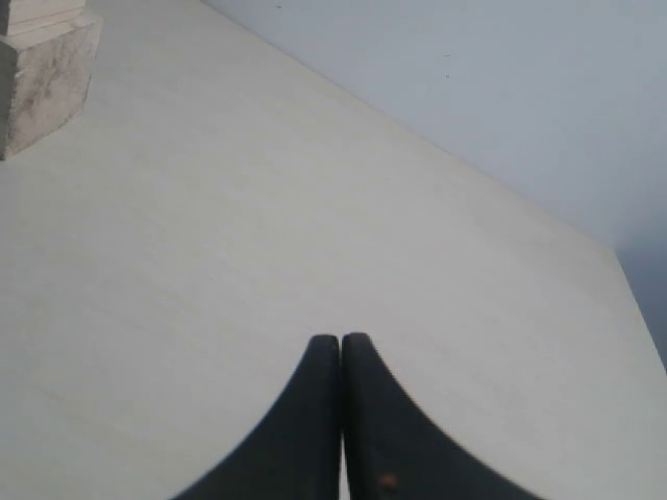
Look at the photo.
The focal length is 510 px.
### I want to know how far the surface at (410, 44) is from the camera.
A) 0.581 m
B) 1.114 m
A) 0.581 m

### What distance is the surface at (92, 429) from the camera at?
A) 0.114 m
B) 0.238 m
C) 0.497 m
B) 0.238 m

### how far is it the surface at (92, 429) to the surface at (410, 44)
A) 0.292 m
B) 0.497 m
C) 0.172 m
B) 0.497 m

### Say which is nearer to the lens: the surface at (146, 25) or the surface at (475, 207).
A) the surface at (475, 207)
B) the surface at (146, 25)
B) the surface at (146, 25)

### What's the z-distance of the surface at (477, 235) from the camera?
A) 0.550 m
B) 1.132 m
A) 0.550 m

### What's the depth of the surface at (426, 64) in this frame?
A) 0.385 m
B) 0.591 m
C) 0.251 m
B) 0.591 m

